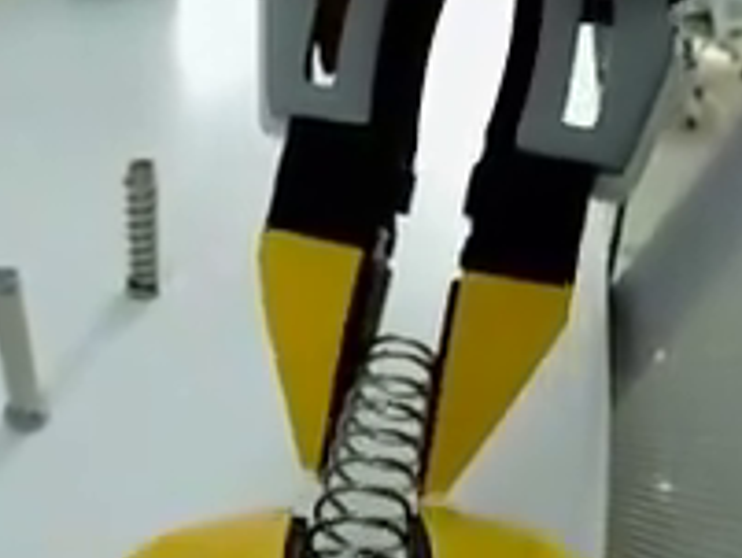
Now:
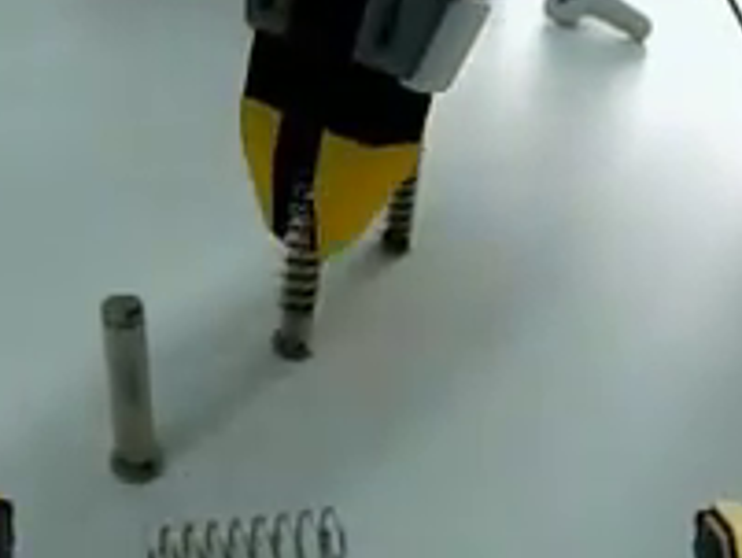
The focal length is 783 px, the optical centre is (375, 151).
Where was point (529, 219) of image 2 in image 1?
hidden
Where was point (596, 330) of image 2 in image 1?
hidden
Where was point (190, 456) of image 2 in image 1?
out of view
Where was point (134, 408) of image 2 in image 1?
out of view
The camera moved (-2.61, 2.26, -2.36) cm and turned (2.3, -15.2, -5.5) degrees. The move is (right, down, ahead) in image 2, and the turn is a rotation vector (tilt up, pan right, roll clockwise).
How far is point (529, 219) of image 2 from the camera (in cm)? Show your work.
Match in image 1: hidden, so can't triangulate
Estimated depth ~ 38.9 cm
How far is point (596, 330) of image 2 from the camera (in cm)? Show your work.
Match in image 1: hidden, so can't triangulate
Estimated depth ~ 29.8 cm
